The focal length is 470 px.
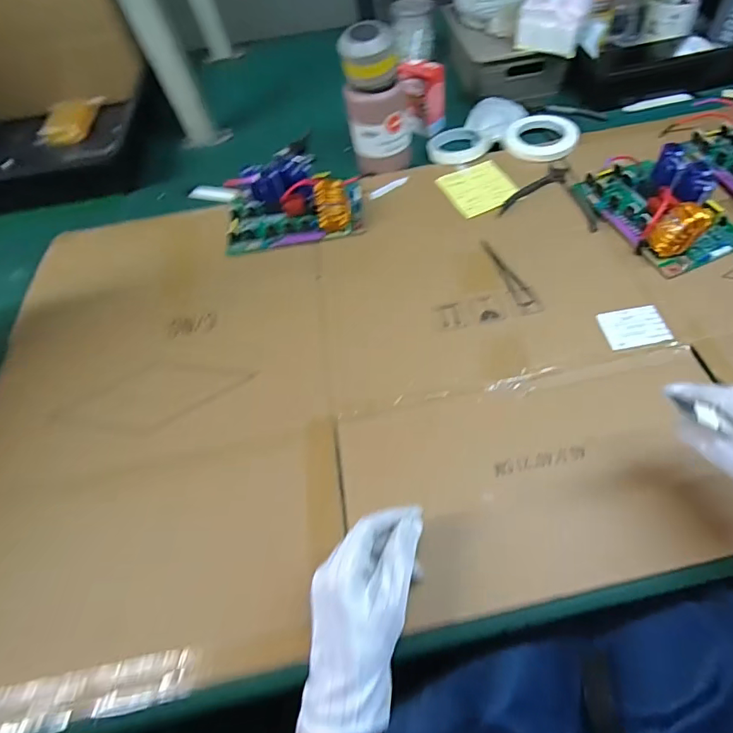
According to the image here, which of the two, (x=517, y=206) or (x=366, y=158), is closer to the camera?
(x=517, y=206)

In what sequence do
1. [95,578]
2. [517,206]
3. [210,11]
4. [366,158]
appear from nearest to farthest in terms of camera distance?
[95,578] < [517,206] < [366,158] < [210,11]

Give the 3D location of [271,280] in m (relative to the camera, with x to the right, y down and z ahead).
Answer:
(-0.122, -0.116, 0.631)

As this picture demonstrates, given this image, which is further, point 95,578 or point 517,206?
point 517,206

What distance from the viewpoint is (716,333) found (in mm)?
489

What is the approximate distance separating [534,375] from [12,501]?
0.54 metres

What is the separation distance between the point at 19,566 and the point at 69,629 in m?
0.08

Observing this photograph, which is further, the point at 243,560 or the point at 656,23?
the point at 656,23

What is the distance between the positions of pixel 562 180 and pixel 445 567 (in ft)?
1.78

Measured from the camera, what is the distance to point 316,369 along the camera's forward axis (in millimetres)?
549

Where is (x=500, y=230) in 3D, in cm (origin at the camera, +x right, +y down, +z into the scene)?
(18.4, -18.6, 61.2)

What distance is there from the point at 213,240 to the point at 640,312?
577 mm

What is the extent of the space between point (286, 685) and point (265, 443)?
0.673 feet

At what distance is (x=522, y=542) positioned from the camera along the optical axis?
426mm

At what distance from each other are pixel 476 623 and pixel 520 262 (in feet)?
1.31

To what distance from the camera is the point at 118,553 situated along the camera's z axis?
50.9 cm

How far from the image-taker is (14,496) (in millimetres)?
521

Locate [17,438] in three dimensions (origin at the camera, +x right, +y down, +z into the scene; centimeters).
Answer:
(-36.8, 7.2, 55.7)

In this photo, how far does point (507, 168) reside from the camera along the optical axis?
2.227 feet

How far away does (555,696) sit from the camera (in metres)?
0.43

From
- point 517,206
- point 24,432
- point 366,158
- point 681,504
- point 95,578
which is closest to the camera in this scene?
point 681,504

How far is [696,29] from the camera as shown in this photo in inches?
30.10

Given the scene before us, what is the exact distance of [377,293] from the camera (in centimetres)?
59.1
